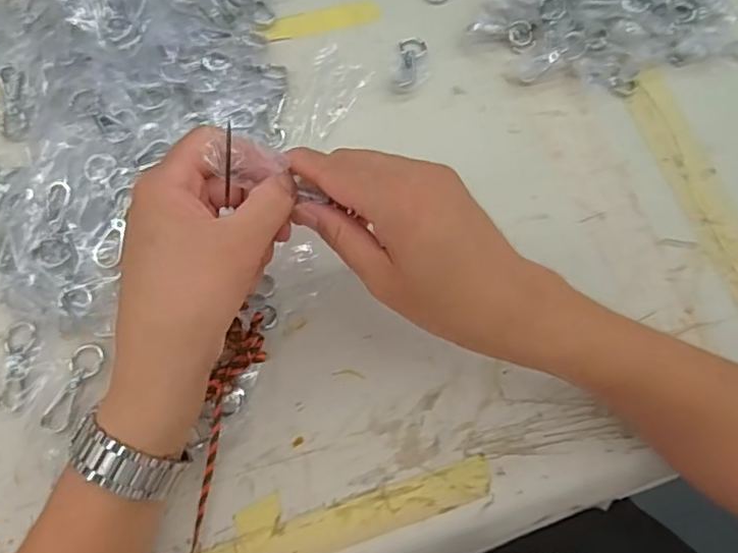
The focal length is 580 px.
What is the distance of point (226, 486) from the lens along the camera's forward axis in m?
0.363

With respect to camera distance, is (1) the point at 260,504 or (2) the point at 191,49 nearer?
(1) the point at 260,504

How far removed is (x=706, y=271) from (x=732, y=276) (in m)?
0.019

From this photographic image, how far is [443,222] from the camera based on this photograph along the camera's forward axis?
0.965 ft

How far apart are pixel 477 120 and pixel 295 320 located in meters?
0.220

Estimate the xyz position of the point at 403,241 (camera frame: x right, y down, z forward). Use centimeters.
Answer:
(1.7, -1.8, 29.3)

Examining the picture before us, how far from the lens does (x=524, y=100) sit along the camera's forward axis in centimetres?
48.1

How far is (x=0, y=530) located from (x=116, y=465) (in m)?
0.136

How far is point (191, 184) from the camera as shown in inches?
12.10

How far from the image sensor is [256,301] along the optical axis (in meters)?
0.402

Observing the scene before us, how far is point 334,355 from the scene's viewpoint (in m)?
0.395

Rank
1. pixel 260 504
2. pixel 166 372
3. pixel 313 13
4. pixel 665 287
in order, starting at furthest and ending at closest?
1. pixel 313 13
2. pixel 665 287
3. pixel 260 504
4. pixel 166 372

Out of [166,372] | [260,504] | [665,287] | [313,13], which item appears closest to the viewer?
[166,372]

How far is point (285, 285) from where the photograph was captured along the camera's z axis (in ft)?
1.331

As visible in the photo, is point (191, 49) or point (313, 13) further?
point (313, 13)

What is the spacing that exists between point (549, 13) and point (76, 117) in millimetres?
385

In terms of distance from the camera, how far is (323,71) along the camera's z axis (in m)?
0.469

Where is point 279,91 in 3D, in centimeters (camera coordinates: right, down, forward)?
(-7.2, -14.9, 45.5)

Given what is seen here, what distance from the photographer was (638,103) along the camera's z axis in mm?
486

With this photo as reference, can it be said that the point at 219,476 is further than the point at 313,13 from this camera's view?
No

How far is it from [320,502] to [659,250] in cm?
30.4

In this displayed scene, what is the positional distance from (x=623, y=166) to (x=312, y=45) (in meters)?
0.275

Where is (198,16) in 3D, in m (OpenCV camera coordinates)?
(-0.137, -0.208, 0.448)
